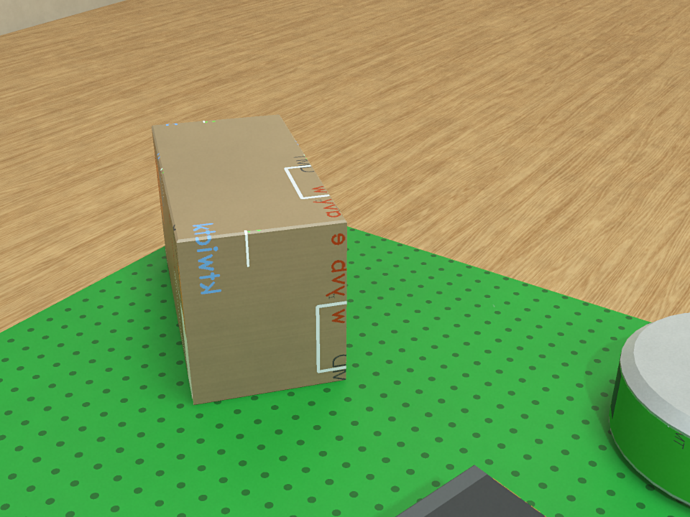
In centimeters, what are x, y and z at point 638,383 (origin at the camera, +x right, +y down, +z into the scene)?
(10.2, 4.4, 28.9)

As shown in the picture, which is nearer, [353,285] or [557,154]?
[353,285]

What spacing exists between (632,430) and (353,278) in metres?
0.166

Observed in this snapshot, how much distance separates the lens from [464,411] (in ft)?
1.073

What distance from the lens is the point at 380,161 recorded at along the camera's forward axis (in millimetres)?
2210

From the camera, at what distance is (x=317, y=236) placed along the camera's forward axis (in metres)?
0.308

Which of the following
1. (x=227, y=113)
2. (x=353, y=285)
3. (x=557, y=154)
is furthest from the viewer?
(x=227, y=113)

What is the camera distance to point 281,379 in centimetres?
33.4

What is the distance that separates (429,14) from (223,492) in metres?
3.662

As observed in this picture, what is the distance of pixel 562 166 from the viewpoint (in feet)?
7.157

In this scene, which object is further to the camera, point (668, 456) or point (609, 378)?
point (609, 378)

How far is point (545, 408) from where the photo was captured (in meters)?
0.329

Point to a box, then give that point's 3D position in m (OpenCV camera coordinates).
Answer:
(251, 258), at (-0.034, 0.000, 0.304)

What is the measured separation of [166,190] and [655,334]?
19.7 cm

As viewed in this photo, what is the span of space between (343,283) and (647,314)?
136.4 centimetres

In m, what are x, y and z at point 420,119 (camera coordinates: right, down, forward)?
(0.226, -0.418, 2.499)

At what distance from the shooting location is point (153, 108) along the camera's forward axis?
8.466 ft

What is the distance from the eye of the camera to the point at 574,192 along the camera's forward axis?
204.2cm
